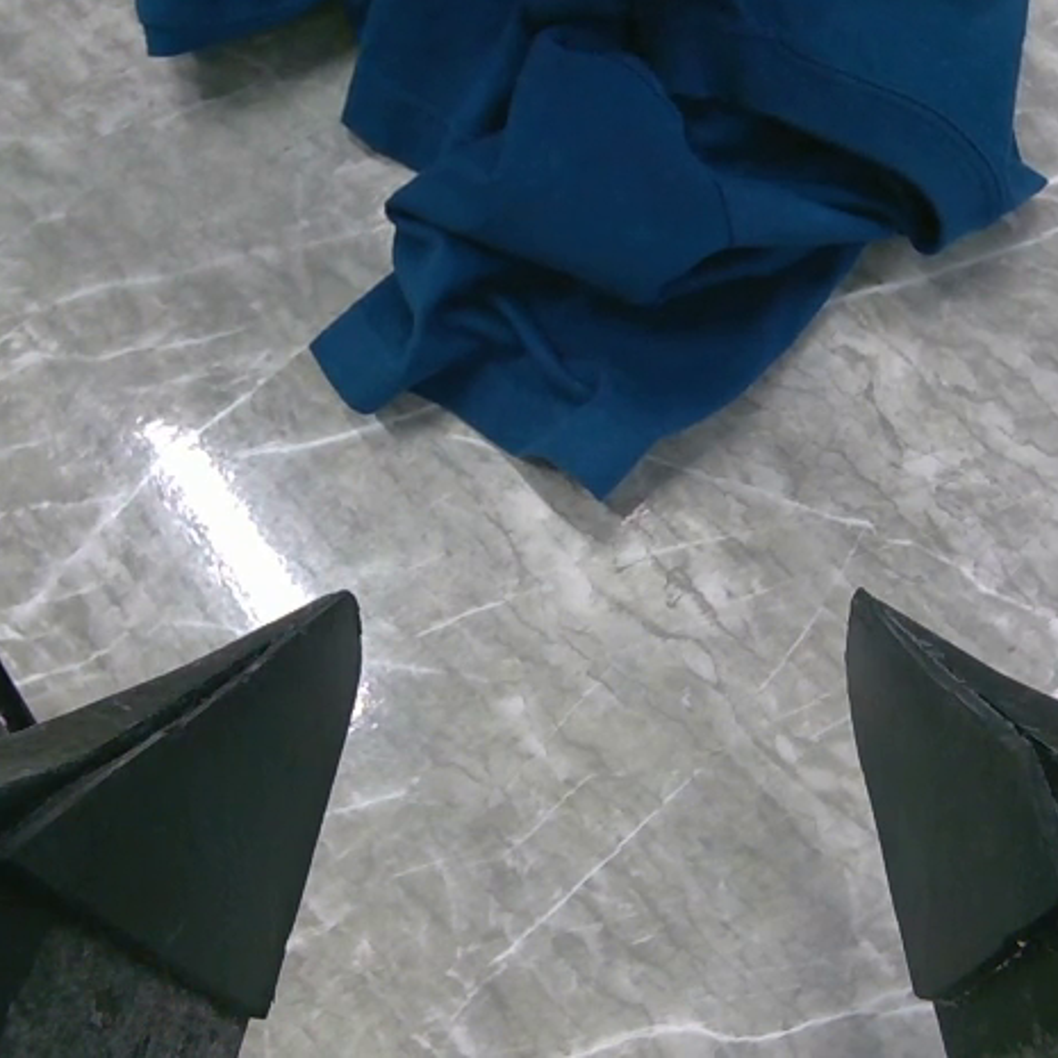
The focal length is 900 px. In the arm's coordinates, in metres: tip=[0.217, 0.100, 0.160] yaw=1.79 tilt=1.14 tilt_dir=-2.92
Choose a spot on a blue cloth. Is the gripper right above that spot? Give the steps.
Blue cloth: at (660, 169)
Where the gripper would land: (626, 681)
Error right in the picture: about 0.013 m
Error up in the picture: about 0.149 m
Picture right, in the arm's axes = (cos(yaw), sin(yaw)) = (cos(1.79), sin(1.79)) = (-0.217, 0.976)
Picture up, in the arm's axes = (-sin(yaw), cos(yaw)) = (-0.976, -0.217)
Move = error right * picture right + error up * picture up = 0.013 * (-0.217, 0.976) + 0.149 * (-0.976, -0.217) = (-0.148, -0.020) m
Target = tip + move = (0.217, 0.100) + (-0.148, -0.020) = (0.069, 0.080) m
Distance to move = sqrt((-0.148)^2 + (-0.020)^2) = 0.149 m
Lined up (within 0.02 m)? 0.149 >= 0.02, so no
